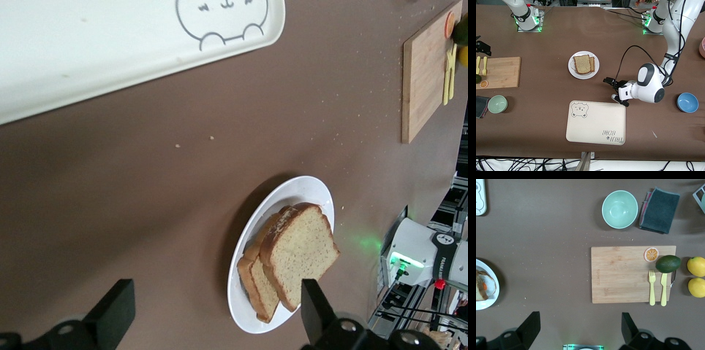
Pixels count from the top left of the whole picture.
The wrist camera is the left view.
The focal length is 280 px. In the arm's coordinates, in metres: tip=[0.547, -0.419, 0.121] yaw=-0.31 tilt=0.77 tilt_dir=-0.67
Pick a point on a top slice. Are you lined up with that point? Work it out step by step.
Top slice: pixel (301, 251)
Going straight down, the gripper lands at: (132, 216)
Error right in the picture: about 0.184 m
Error up in the picture: about -0.095 m
Picture right, in the arm's axes = (cos(yaw), sin(yaw)) = (cos(-0.31), sin(-0.31)) = (0.952, -0.305)
Picture up, in the arm's axes = (-sin(yaw), cos(yaw)) = (0.305, 0.952)
Move = error right * picture right + error up * picture up = 0.184 * (0.952, -0.305) + (-0.095) * (0.305, 0.952) = (0.146, -0.147) m
Target = tip + move = (0.547, -0.419) + (0.146, -0.147) = (0.693, -0.566) m
Distance to move = sqrt(0.146^2 + (-0.147)^2) = 0.207 m
Lined up (within 0.02 m)? 0.207 >= 0.02, so no
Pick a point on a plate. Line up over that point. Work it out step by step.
Plate: pixel (292, 194)
Going straight down, the gripper lands at: (132, 216)
Error right in the picture: about 0.212 m
Error up in the picture: about -0.035 m (as if seen from straight overhead; perspective puts the point's pixel above the landing spot)
Picture right, in the arm's axes = (cos(yaw), sin(yaw)) = (cos(-0.31), sin(-0.31)) = (0.952, -0.305)
Picture up, in the arm's axes = (-sin(yaw), cos(yaw)) = (0.305, 0.952)
Move = error right * picture right + error up * picture up = 0.212 * (0.952, -0.305) + (-0.035) * (0.305, 0.952) = (0.191, -0.098) m
Target = tip + move = (0.547, -0.419) + (0.191, -0.098) = (0.738, -0.517) m
Distance to move = sqrt(0.191^2 + (-0.098)^2) = 0.215 m
Lined up before moving (within 0.02 m)? 0.215 >= 0.02, so no
